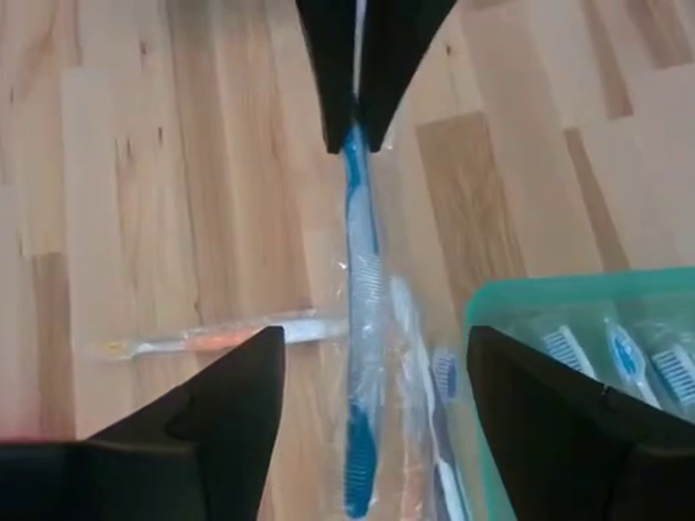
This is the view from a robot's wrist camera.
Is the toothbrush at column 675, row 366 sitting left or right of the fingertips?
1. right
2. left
1

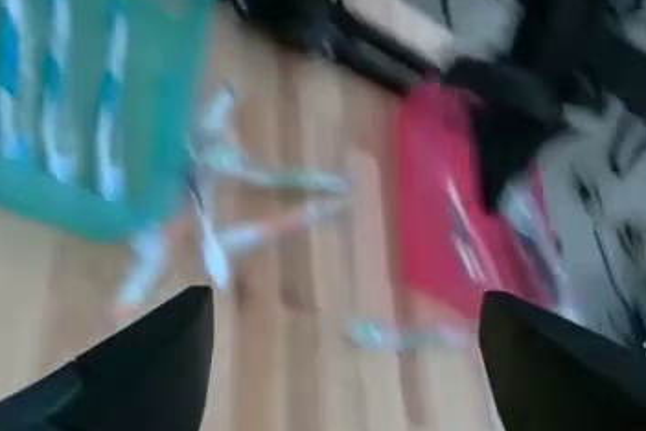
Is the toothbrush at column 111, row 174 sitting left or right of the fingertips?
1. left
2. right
1

